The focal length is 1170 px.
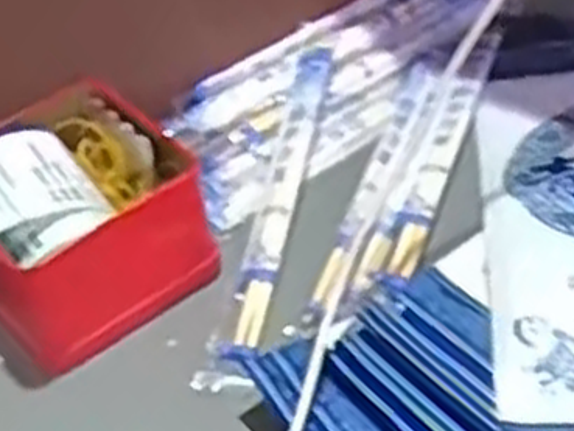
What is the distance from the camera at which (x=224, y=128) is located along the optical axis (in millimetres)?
594

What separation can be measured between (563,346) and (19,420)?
0.766ft

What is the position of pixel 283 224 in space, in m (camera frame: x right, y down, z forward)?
(-0.001, 0.004, 0.550)

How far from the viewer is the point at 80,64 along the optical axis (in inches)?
22.01

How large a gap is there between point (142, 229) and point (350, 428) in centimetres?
12.3

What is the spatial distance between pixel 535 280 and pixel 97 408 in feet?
0.650

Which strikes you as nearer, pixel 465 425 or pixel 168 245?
pixel 465 425

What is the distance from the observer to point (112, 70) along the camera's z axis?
22.75 inches

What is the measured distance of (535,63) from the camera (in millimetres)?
628

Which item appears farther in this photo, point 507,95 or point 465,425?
point 507,95

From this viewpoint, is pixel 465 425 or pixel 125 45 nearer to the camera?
pixel 465 425

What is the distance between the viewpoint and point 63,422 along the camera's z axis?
511 millimetres

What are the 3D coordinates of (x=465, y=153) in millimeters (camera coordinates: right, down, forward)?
(88, -31, 579)

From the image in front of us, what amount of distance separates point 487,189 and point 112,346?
18.9 centimetres

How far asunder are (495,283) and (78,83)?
0.714 feet

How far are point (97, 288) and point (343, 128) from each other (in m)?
0.172

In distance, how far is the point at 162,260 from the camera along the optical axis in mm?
511

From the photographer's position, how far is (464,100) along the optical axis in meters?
0.602

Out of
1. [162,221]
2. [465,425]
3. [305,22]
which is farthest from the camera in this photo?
[305,22]

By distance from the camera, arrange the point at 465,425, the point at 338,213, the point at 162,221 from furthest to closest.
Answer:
the point at 338,213, the point at 162,221, the point at 465,425

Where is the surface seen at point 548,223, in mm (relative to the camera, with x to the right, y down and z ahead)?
(117, 3, 526)

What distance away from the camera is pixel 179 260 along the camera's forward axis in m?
0.518

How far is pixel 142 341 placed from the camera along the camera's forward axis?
51.7 cm
